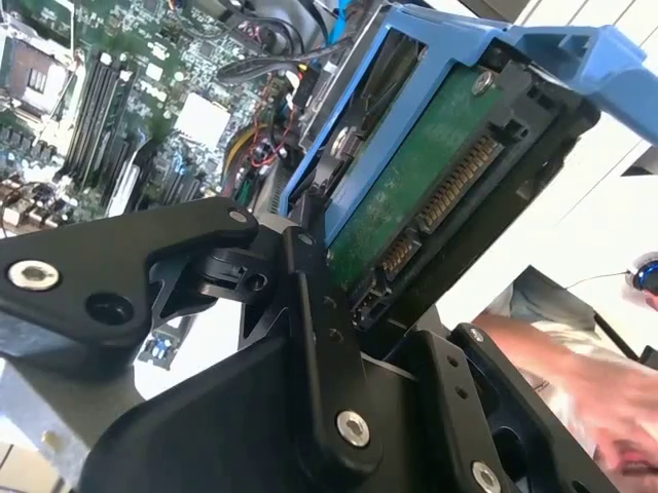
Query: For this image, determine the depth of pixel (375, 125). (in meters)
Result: 0.146
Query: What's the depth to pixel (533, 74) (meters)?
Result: 0.082
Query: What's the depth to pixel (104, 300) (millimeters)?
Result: 68
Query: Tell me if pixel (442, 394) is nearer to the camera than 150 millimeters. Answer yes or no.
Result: Yes.
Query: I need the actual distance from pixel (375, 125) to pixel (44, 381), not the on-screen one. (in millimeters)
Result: 122
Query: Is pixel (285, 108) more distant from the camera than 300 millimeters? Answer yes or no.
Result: Yes.
